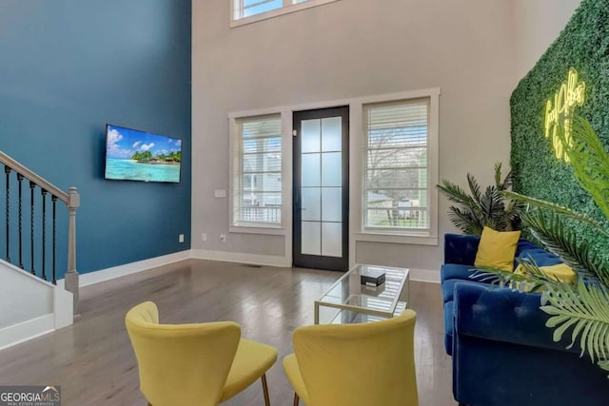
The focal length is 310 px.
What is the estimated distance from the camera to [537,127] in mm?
2945

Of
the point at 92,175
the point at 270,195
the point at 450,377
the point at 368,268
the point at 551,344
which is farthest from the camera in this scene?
the point at 270,195

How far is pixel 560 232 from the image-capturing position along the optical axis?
136cm

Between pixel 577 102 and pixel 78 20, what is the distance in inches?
204

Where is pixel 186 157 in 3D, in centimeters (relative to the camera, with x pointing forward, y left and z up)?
(555, 209, 81)

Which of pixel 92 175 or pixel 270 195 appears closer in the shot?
pixel 92 175

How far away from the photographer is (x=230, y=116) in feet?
17.7

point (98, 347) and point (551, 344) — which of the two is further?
point (98, 347)

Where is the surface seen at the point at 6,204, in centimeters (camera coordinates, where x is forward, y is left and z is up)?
(318, 304, -2)

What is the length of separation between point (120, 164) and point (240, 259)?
2330mm

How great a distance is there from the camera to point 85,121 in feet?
12.8

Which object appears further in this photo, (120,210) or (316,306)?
(120,210)

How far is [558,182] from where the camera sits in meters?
2.46

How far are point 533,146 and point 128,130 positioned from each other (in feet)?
15.9

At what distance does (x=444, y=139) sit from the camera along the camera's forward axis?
4.10 m

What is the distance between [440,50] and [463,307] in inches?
150

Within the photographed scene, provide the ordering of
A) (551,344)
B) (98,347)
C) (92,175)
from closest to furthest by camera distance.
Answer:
(551,344), (98,347), (92,175)

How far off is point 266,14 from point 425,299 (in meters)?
4.86

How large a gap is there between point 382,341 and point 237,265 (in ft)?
13.9

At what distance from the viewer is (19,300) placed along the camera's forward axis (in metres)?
2.45

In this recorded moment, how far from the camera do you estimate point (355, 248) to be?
180 inches

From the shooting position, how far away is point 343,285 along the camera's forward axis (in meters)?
2.65

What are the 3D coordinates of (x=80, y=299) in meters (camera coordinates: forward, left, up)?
(3.43, 2.47, -1.06)
